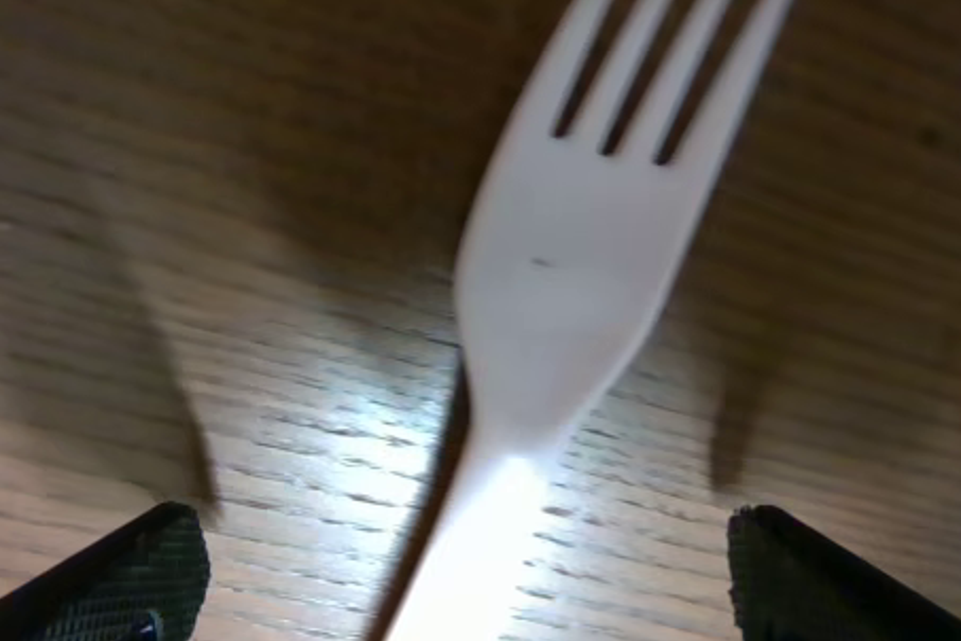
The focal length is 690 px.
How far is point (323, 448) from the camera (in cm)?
9.9
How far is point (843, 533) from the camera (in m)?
0.109
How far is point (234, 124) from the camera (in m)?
0.080
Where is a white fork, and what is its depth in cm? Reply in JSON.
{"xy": [584, 221], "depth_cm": 8.5}
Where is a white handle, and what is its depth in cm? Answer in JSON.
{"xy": [442, 635], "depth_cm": 11.1}
